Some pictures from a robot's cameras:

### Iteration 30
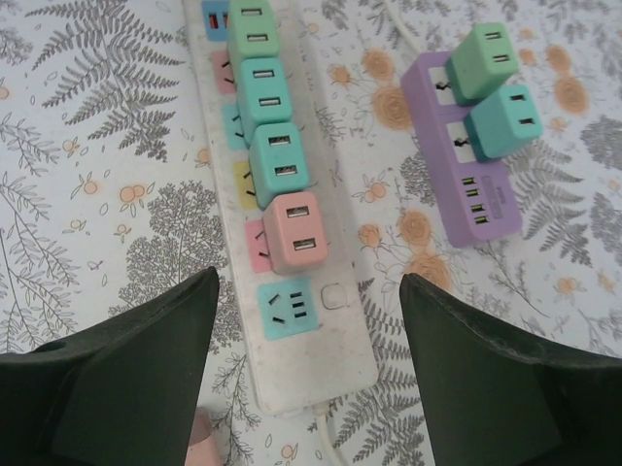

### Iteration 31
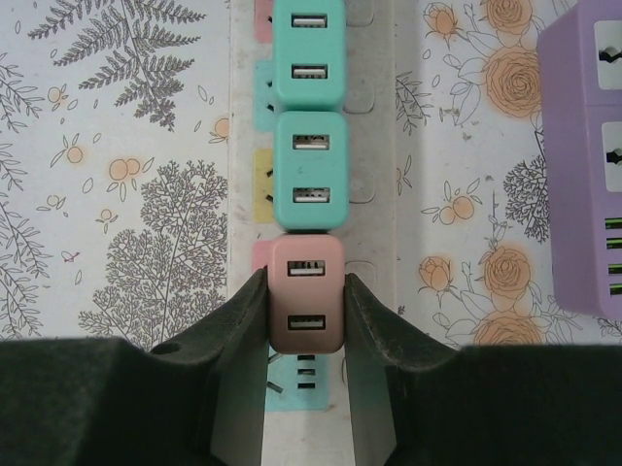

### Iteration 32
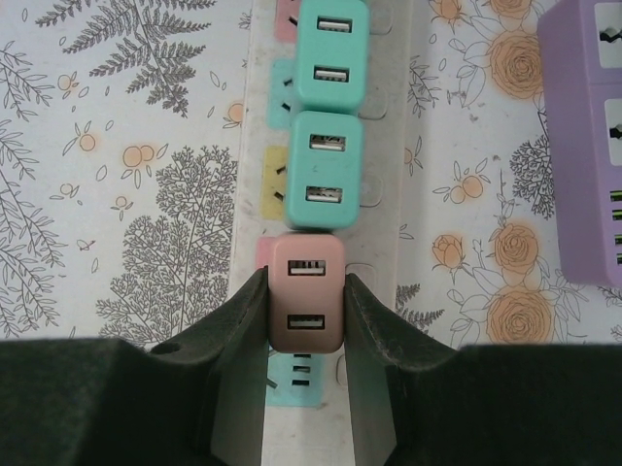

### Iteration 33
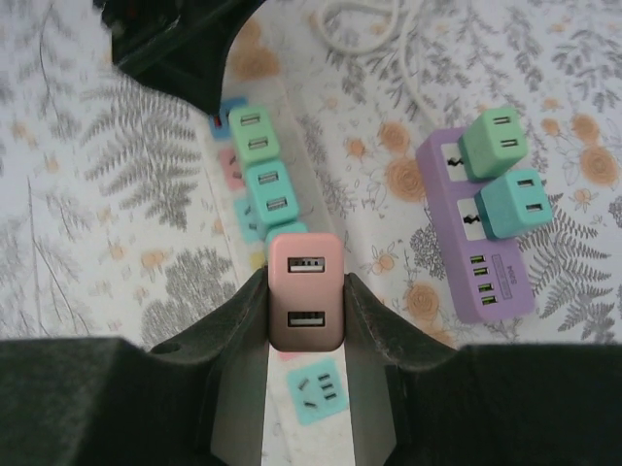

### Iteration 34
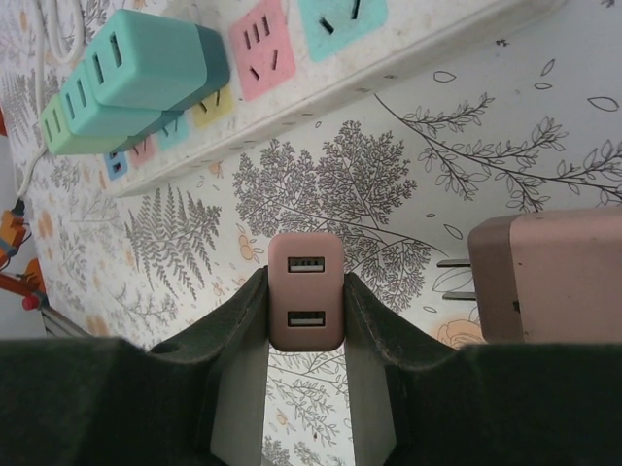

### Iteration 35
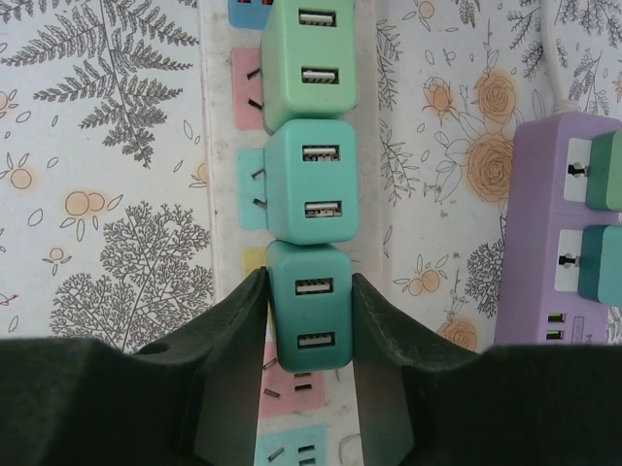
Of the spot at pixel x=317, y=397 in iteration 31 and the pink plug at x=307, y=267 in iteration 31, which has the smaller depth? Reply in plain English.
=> The pink plug at x=307, y=267 in iteration 31 is in front.
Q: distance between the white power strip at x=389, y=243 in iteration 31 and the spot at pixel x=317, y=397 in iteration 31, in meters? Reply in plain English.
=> approx 0.077 m
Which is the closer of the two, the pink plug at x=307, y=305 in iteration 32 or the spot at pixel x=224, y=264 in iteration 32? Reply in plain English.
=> The pink plug at x=307, y=305 in iteration 32, by the look of it.
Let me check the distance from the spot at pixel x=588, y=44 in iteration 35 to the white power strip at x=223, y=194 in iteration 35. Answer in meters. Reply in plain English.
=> Roughly 0.250 m in a straight line.
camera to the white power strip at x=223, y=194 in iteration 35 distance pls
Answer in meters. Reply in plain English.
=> Close to 0.159 m.
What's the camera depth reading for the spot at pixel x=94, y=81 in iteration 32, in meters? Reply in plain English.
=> That's 0.201 m.
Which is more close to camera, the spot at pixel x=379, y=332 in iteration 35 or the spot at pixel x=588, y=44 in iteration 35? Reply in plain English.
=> The spot at pixel x=379, y=332 in iteration 35 is closest.
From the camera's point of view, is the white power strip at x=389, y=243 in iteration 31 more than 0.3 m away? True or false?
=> false
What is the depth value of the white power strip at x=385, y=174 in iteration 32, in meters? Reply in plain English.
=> I'd say 0.180 m.
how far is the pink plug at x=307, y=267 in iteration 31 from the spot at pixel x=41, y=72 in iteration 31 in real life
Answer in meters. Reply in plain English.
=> Somewhere around 0.187 m.
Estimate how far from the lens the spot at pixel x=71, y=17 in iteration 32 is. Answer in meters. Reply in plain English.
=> 0.201 m, roughly.
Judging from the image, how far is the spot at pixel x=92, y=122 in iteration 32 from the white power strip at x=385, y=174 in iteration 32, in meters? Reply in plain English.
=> It comes to 0.154 m.
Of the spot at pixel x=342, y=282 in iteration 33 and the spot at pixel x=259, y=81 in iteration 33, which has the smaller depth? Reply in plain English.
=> The spot at pixel x=342, y=282 in iteration 33, I think.
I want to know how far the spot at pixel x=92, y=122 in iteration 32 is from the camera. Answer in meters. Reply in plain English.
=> Depth: 0.200 m.
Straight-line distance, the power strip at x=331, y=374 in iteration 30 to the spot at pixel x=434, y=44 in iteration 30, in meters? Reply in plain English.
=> Straight line: 0.305 m.
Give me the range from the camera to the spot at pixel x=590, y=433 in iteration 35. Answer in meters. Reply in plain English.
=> About 0.030 m from the camera.
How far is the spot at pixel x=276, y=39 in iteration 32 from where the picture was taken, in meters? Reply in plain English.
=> Estimated at 0.176 m.
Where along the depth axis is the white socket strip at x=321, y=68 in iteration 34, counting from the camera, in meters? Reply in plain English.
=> 0.141 m, roughly.
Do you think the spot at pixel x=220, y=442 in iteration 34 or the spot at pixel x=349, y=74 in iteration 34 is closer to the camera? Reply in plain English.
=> Looks like the spot at pixel x=220, y=442 in iteration 34.
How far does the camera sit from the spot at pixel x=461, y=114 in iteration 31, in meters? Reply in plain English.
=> It's about 0.210 m away.
